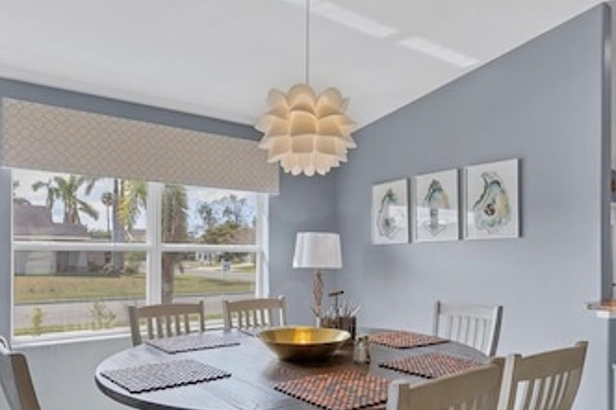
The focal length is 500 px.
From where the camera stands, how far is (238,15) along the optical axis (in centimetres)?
276

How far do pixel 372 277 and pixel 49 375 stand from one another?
2.47 meters

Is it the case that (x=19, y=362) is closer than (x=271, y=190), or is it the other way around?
(x=19, y=362)

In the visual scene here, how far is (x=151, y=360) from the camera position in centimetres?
197

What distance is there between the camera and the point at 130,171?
11.4 feet

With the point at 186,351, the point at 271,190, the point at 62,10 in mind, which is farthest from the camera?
the point at 271,190

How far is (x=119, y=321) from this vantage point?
3.51 m

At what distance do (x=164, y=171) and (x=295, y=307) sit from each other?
1578 millimetres

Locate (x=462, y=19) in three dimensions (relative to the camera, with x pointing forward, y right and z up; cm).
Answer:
(293, 89, 103)

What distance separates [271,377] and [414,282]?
7.77 ft

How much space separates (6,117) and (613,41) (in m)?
3.68

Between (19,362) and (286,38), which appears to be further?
(286,38)

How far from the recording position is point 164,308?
2.79 meters

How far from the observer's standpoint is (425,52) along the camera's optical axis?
330 centimetres

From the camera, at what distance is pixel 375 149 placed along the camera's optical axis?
4.32 m

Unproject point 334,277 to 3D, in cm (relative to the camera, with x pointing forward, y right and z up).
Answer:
(459, 26, -68)

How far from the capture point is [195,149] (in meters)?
3.79

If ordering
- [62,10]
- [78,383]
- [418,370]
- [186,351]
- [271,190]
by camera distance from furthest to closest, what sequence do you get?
[271,190], [78,383], [62,10], [186,351], [418,370]

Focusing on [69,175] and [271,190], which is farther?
[271,190]

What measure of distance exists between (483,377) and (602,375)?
6.24ft

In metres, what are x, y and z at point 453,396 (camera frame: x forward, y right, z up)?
(1.11, 0.34, -0.45)

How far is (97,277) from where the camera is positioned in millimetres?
3455

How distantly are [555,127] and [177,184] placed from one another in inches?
100
